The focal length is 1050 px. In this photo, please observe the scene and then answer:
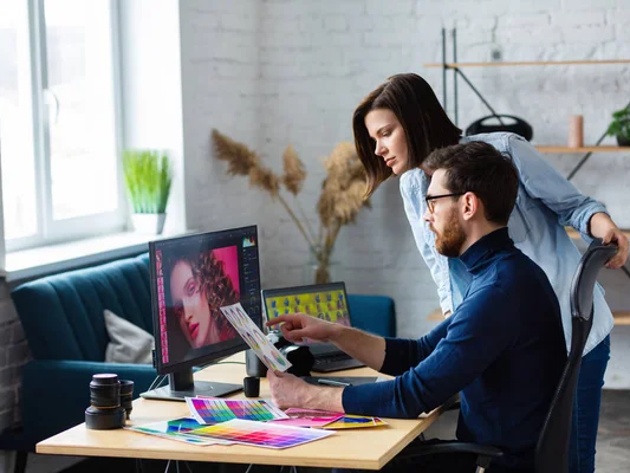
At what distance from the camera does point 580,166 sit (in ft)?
17.9

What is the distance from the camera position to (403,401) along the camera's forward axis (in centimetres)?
226

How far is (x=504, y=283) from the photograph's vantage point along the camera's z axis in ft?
7.30

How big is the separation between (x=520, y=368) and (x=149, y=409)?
0.88 m

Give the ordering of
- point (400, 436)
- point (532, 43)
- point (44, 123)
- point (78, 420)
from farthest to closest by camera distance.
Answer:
1. point (532, 43)
2. point (44, 123)
3. point (78, 420)
4. point (400, 436)

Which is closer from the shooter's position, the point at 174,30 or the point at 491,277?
the point at 491,277

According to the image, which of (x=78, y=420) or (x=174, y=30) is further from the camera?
(x=174, y=30)

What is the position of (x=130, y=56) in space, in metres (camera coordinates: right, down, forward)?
(-0.88, -0.86, 5.00)

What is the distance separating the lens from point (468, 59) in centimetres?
553

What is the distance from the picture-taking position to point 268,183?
17.4 feet

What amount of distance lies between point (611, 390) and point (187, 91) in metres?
2.70

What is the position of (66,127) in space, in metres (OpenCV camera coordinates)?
(-1.07, -0.47, 4.54)

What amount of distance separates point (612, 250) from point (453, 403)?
1.98ft

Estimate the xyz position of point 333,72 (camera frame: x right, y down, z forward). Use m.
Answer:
(0.10, -0.90, 5.72)

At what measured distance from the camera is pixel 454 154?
7.63ft

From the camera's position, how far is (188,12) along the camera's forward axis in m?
5.00

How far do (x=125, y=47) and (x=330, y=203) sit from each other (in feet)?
4.19

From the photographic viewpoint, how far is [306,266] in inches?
218

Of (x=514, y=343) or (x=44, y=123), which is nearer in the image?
(x=514, y=343)

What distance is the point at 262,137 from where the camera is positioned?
5.86 m

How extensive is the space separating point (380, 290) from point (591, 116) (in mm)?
1470

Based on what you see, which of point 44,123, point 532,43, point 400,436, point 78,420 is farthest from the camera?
point 532,43

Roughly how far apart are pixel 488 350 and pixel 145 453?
29.0 inches
